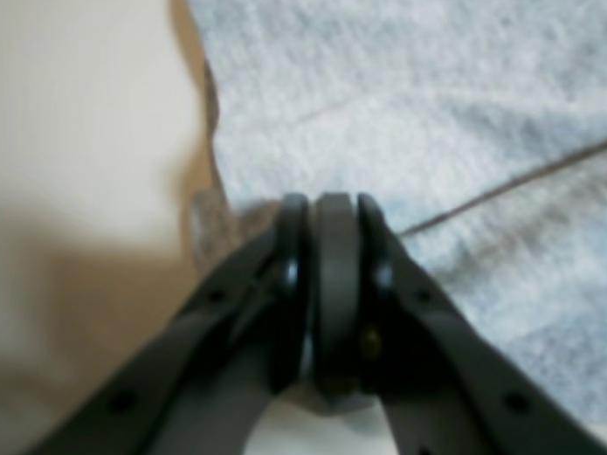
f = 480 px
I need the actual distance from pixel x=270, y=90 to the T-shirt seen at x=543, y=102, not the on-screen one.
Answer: 0.094 m
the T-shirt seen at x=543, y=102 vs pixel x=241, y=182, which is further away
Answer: Pixel x=241, y=182
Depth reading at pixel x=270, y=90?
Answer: 0.179 m
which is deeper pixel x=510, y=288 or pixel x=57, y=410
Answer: Pixel x=57, y=410
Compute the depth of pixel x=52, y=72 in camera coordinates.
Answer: 0.217 m
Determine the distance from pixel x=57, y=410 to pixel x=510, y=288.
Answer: 0.248 m
